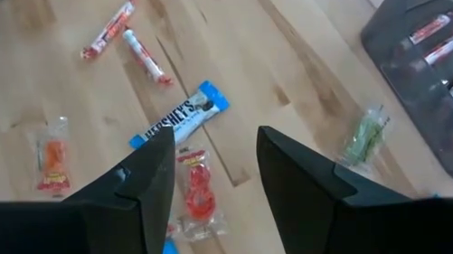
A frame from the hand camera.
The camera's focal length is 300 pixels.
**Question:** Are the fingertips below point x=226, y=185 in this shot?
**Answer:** no

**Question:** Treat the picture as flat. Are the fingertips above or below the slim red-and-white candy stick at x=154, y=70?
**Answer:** below

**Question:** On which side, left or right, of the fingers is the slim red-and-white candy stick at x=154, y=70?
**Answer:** left

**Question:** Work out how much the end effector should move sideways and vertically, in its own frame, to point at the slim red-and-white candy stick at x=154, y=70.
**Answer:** left: 5.1 cm / down: 2.6 cm

